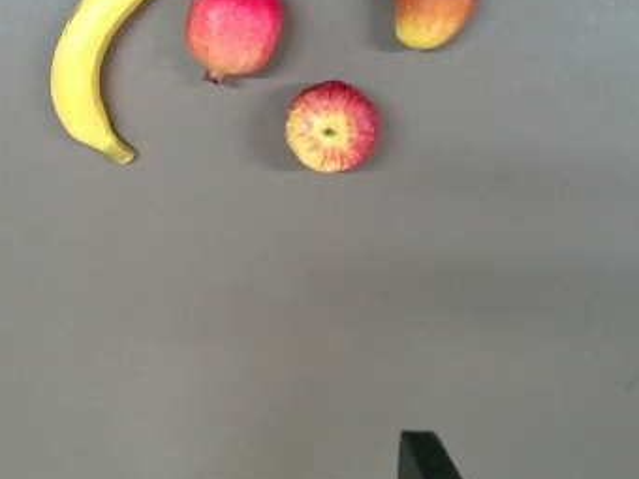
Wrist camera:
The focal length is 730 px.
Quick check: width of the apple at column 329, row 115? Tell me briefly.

Best guess: 7.0 centimeters.

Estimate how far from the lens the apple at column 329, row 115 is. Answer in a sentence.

It's roughly 55.5 centimeters from the lens.

